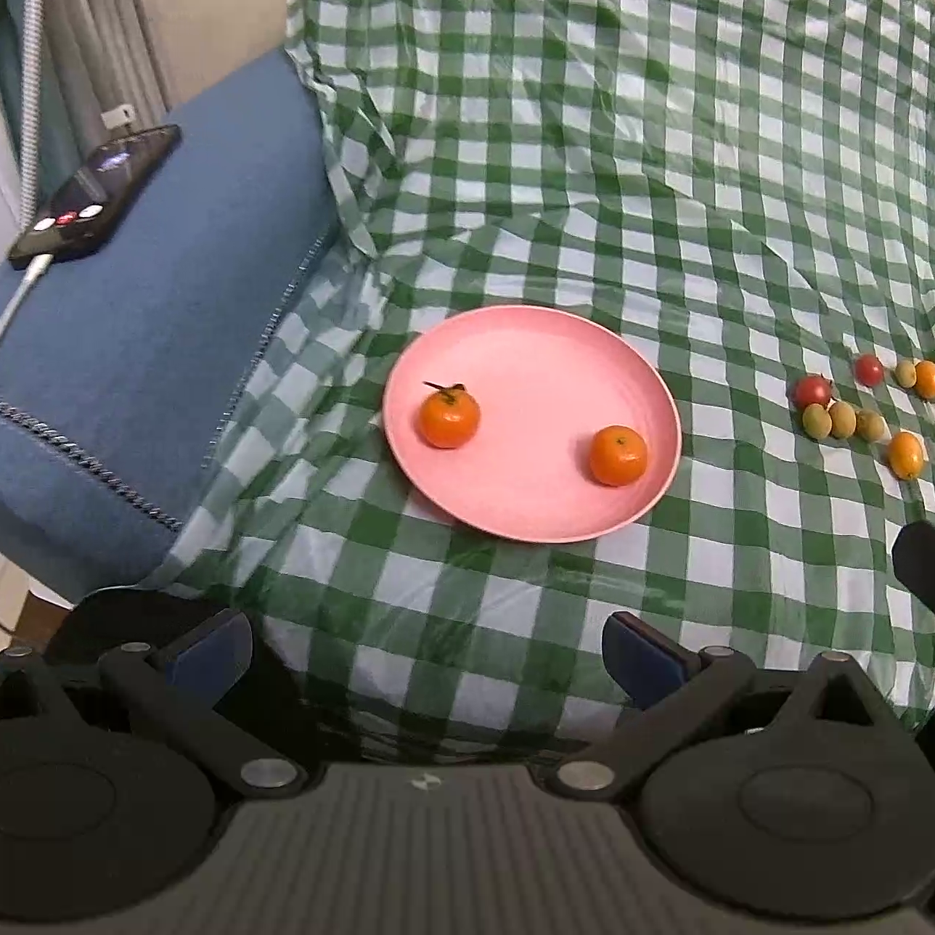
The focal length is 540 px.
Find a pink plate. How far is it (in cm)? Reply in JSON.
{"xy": [546, 374], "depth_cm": 38.1}
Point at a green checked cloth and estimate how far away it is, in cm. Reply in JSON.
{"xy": [772, 192], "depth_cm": 46.5}
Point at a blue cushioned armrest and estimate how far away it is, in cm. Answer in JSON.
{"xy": [83, 443], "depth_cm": 21.4}
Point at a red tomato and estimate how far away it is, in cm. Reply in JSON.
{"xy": [870, 372], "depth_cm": 37.2}
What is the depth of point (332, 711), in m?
0.289
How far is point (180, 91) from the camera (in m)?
0.749
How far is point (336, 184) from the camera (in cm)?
40.2
